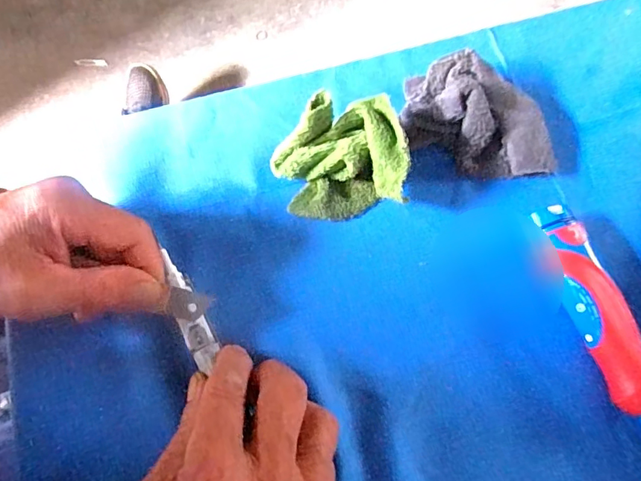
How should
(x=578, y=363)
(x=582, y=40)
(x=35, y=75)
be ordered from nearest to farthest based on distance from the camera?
(x=578, y=363) → (x=582, y=40) → (x=35, y=75)

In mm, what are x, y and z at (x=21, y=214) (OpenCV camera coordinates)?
(-151, -13, 243)

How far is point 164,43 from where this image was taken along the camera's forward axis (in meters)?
1.233

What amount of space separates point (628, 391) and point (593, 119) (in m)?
0.208

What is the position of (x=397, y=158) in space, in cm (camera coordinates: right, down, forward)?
(4.9, -5.2, 30.5)

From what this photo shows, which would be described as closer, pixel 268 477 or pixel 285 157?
pixel 268 477

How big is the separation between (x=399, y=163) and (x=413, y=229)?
51 mm

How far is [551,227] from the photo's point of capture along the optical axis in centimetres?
30.1

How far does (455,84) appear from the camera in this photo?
0.332 m

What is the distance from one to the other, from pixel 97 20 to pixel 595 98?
4.129 ft

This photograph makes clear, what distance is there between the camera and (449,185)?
340 mm

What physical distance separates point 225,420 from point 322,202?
0.512ft

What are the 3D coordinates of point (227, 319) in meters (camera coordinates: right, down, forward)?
(-0.058, 0.050, 0.300)

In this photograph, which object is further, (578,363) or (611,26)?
(611,26)

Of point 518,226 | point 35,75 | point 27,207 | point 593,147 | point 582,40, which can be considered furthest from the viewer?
point 35,75

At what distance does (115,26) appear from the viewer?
1.234 m

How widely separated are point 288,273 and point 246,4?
3.744 feet

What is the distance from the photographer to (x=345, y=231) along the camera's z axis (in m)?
0.328

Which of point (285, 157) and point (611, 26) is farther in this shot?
point (611, 26)

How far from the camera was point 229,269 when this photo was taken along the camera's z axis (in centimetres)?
31.8

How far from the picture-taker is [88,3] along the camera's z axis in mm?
1282

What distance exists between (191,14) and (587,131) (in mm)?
1149

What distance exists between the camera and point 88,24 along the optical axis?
123.3 centimetres
